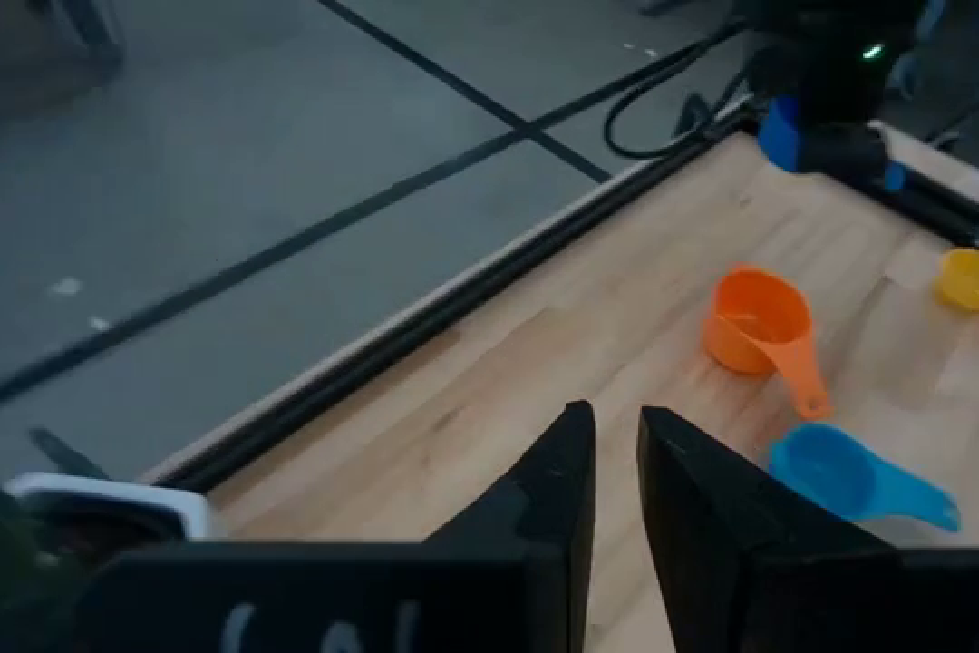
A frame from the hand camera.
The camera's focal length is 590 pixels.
1. Is the orange cup @ x=760, y=350 inside a full-height crop that spans from the image's left edge to the gripper? Return JSON.
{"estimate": "no"}
2. Which is nearer to bumping into the top border of the picture: the orange cup @ x=760, y=350 or the light blue cup @ x=825, y=465? Return JSON.
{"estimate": "the orange cup"}
3. If grasping right here misses the light blue cup @ x=825, y=465, was the gripper too far to the left or right in the camera view? Return JSON.
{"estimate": "left"}
